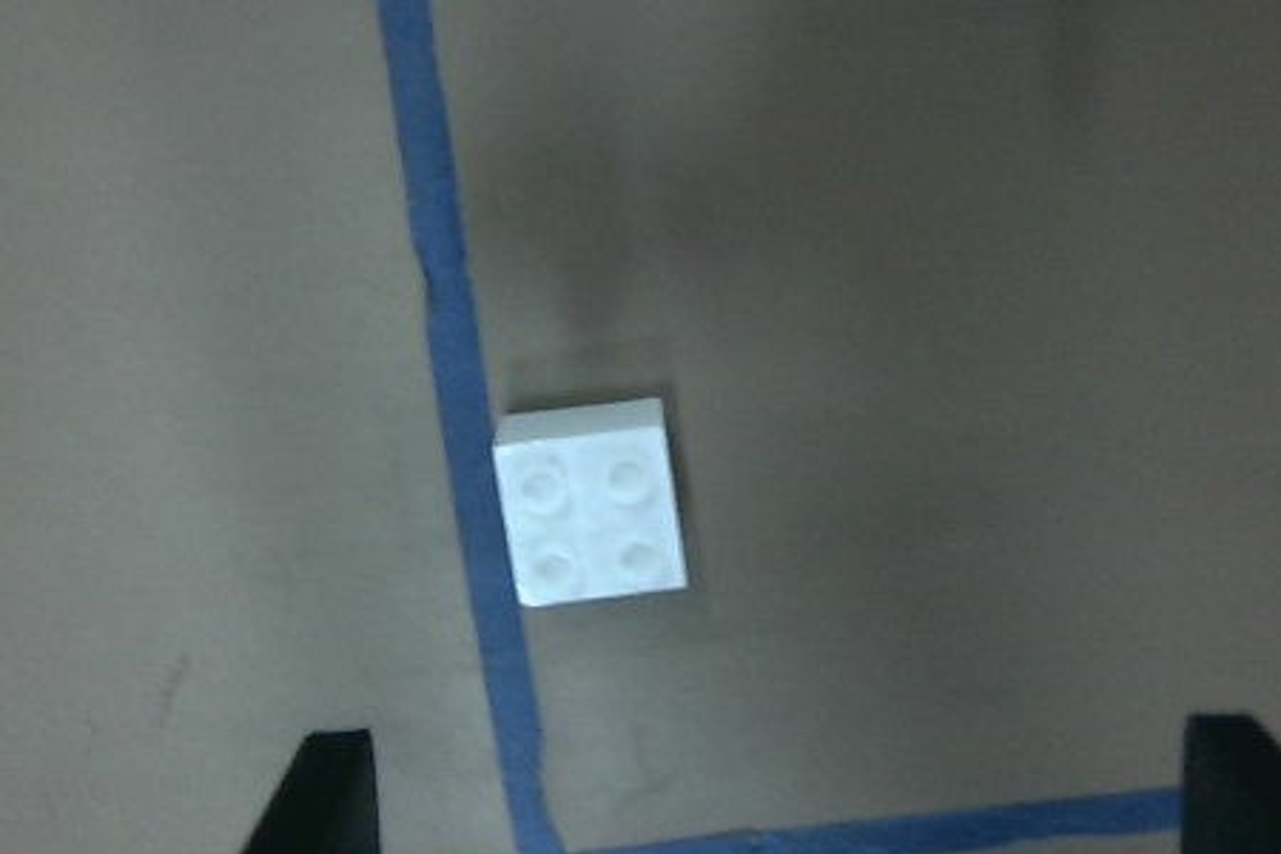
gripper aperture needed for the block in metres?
The block: about 0.032 m.
